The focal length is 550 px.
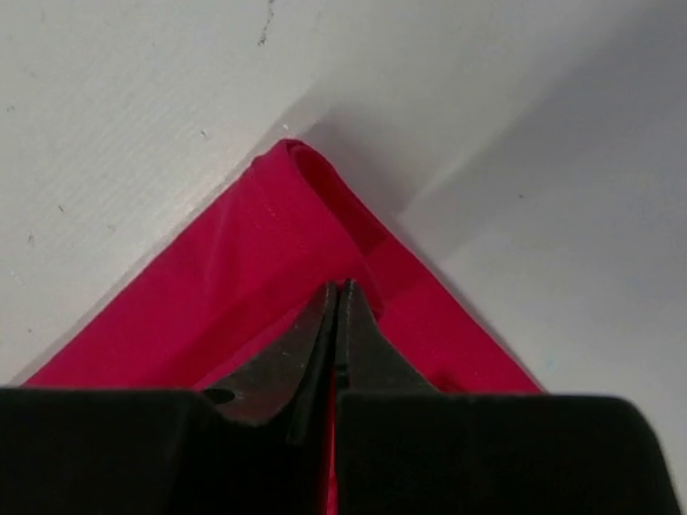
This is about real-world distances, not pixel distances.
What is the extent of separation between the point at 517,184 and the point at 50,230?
0.185m

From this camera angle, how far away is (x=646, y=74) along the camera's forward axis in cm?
17.2

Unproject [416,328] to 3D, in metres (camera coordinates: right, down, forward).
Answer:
(0.027, 0.026, 0.201)

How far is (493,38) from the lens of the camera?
6.95 inches

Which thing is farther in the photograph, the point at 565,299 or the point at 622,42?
the point at 565,299

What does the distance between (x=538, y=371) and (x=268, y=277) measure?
108mm

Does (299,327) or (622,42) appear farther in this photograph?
(622,42)

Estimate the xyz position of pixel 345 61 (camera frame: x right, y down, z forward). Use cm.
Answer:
(0.1, -6.8, 18.7)

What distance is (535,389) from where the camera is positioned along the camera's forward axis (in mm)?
206

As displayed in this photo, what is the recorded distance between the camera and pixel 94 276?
22.6 centimetres

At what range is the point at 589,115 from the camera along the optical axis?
178mm

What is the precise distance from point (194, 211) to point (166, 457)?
0.613ft

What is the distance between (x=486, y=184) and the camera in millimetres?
190

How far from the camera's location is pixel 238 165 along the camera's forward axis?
0.203 meters

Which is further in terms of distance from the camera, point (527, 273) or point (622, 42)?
point (527, 273)

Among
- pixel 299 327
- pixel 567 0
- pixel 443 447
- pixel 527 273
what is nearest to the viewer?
pixel 443 447

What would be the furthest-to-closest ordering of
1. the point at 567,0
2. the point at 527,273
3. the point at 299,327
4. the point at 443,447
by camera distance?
the point at 527,273
the point at 567,0
the point at 299,327
the point at 443,447

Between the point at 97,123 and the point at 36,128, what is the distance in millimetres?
26

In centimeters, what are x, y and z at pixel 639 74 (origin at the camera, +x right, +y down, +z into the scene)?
(9.7, -6.0, 17.2)

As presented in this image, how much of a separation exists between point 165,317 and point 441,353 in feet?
0.352

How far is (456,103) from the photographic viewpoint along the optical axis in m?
0.184

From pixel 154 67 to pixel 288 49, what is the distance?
0.051 m

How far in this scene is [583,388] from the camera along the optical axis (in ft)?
0.672
